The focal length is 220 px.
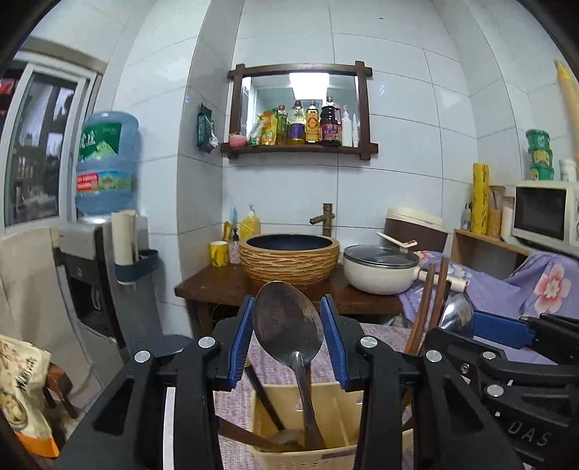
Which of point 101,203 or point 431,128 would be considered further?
point 431,128

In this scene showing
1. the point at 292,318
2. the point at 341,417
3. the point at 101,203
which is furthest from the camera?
the point at 101,203

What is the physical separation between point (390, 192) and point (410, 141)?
12.06 inches

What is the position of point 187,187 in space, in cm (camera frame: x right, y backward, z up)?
(-40.1, -79.5, 21.9)

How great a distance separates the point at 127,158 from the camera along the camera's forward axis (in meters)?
0.62

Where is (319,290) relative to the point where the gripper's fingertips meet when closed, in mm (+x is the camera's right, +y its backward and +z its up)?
(103, -606, -126)

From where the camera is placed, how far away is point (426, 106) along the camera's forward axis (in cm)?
88.1

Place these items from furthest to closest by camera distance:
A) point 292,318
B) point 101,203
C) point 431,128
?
point 431,128
point 101,203
point 292,318

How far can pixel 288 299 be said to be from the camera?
0.361 feet

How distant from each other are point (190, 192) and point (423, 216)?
976 millimetres

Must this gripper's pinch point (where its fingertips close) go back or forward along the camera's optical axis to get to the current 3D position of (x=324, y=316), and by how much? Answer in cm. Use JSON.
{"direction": "back", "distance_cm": 2.3}

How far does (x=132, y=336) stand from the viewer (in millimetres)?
653

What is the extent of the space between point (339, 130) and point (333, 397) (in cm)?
99.4

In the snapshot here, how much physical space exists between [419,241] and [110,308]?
1.20m

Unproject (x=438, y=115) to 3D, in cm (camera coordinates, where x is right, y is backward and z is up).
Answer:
(83.8, -87.8, 71.8)

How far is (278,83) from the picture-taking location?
97.4 centimetres

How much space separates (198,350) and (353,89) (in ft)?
4.16

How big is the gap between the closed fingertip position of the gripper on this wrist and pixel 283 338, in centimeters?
3.0

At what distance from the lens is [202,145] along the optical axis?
798mm

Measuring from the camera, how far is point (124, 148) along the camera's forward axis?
1.934ft

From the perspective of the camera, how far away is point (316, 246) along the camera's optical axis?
3.108 feet

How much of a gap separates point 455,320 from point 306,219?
3.291ft

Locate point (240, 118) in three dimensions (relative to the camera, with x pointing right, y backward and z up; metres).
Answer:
(-0.254, -1.017, 0.653)

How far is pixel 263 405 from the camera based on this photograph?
0.492 ft

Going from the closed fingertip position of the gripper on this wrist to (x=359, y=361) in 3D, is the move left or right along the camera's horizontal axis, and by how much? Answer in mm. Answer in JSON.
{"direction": "right", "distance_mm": 26}

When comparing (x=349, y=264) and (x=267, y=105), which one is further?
(x=267, y=105)
